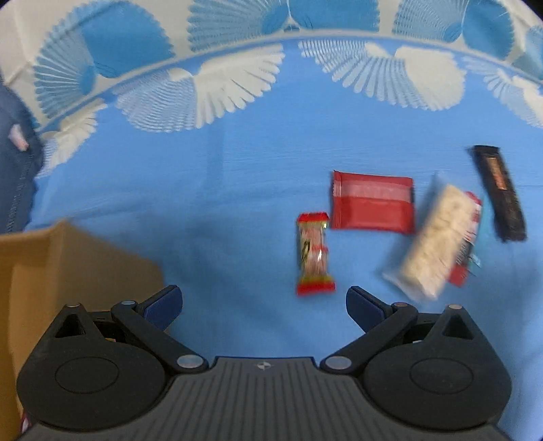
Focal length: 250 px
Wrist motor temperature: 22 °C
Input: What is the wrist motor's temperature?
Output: 22 °C
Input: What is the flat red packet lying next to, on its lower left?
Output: A small tube with red ends
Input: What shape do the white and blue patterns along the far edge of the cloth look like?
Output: Fans
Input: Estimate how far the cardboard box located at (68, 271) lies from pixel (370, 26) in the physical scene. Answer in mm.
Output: Roughly 450 mm in a straight line.
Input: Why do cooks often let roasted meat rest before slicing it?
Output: Resting helps the meat keep more of its juices when it is cut.
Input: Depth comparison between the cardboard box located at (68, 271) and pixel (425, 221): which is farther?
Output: Pixel (425, 221), I'd say.
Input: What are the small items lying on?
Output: A blue patterned cloth
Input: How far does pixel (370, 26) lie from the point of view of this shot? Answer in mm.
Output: The camera is 264 mm from pixel (370, 26).
